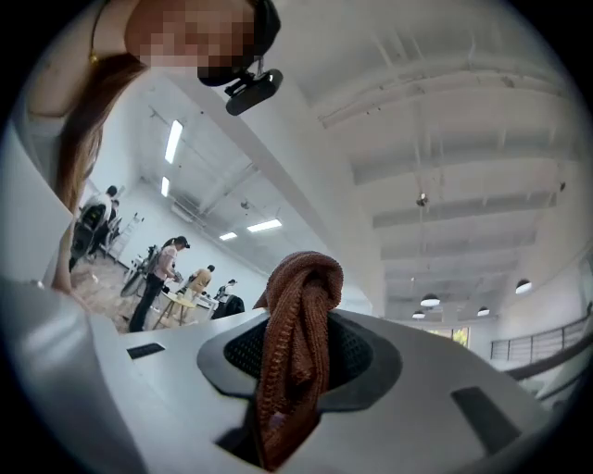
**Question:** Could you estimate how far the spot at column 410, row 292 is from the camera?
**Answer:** 5.13 m

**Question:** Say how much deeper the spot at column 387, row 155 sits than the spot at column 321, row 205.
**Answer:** 0.45 m

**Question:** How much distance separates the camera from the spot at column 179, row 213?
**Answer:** 4.75 m

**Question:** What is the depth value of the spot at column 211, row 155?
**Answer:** 2.70 m

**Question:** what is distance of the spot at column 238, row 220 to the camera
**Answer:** 5.33 m

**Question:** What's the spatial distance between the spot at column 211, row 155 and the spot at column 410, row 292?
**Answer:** 8.64 m

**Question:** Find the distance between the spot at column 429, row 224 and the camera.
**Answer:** 2.74 m

